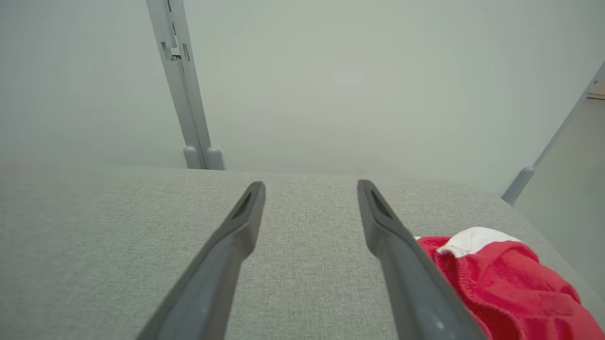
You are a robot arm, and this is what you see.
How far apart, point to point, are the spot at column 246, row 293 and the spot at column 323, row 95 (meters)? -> approximately 0.473 m
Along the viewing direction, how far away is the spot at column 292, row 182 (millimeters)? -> approximately 352 mm
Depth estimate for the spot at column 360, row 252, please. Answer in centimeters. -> approximately 25.2 cm
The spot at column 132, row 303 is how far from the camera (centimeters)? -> approximately 19.3 cm
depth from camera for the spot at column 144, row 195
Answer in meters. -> approximately 0.306 m
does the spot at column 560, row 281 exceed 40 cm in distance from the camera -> no
